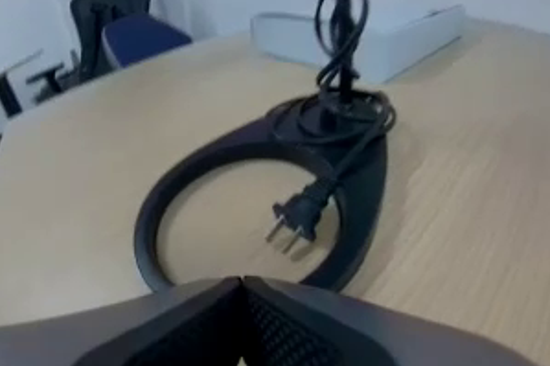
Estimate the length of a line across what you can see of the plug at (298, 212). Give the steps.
Actual size ~ 2.5 cm
Opposite edges: (277, 204), (318, 220)
Size in pixels = sqrt((318 - 277)**2 + (220 - 204)**2) = 44 px
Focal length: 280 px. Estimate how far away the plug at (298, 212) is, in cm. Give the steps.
Depth = focal length * actual size / size in pixels = 280 * 2.5 / 44 = 15.9 cm
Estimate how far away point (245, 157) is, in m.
0.218
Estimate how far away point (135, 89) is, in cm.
43.0
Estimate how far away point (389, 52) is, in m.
0.275
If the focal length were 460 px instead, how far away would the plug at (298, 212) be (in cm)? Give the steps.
Depth = focal length * actual size / size in pixels = 460 * 2.5 / 44 = 26.1 cm
